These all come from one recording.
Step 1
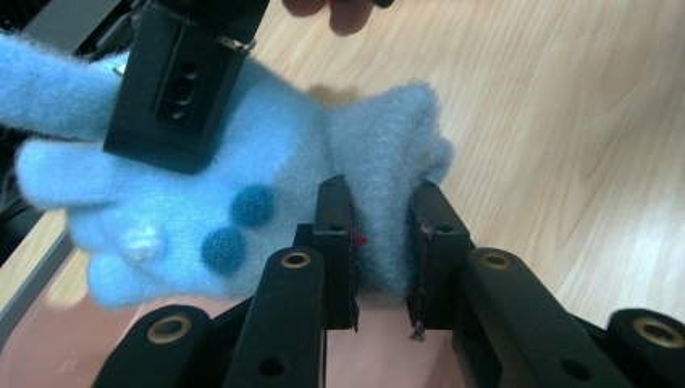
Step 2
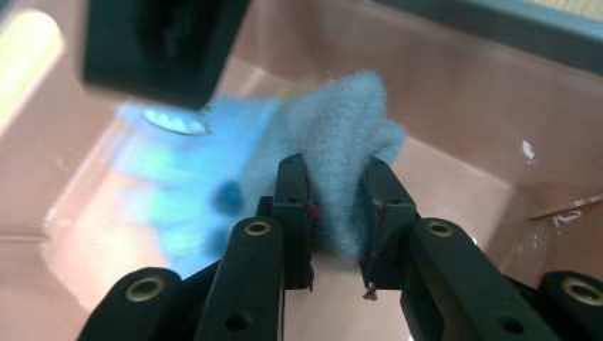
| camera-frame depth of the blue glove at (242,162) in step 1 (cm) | 10 |
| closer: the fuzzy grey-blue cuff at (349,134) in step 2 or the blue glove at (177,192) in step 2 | fuzzy grey-blue cuff |
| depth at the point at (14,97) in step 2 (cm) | 16 |
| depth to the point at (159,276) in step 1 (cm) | 12 |
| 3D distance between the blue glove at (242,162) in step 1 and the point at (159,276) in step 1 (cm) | 5 |
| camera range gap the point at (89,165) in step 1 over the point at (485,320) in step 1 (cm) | 4 |
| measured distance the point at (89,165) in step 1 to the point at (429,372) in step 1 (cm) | 20 |
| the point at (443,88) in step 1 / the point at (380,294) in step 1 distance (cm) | 25 |
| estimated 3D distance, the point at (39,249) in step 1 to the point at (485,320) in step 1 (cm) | 47 |
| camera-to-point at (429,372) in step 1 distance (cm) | 20 |
